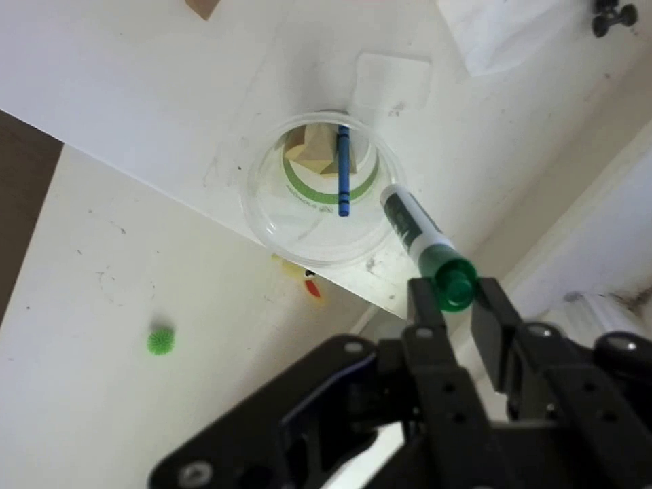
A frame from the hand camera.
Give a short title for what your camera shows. Robot gripper holding a marker
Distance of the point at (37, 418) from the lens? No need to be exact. 88 centimeters
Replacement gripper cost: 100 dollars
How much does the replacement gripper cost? The replacement gripper costs 100 dollars.
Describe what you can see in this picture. A black gripper holds a green-capped marker beside a clear plastic cup with a blue crayon on it, over white surfaces with a small green pom-pom nearby.
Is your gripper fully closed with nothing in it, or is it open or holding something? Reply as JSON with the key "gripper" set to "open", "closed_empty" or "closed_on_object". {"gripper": "closed_on_object"}
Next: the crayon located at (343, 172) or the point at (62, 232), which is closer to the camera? The crayon located at (343, 172)
